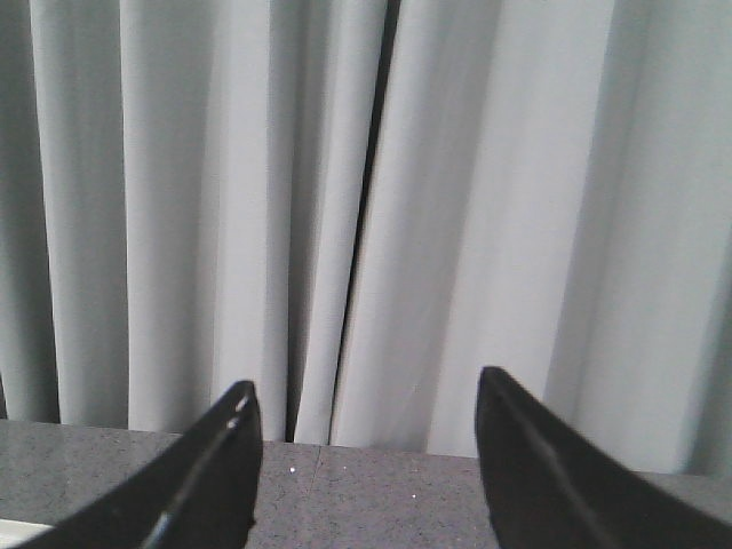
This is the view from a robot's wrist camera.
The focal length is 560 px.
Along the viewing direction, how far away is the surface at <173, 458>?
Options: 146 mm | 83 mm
83 mm
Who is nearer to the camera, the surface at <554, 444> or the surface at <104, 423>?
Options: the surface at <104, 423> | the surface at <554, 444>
the surface at <554, 444>
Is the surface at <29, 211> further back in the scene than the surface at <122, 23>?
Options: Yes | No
Yes
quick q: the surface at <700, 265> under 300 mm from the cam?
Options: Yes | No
No
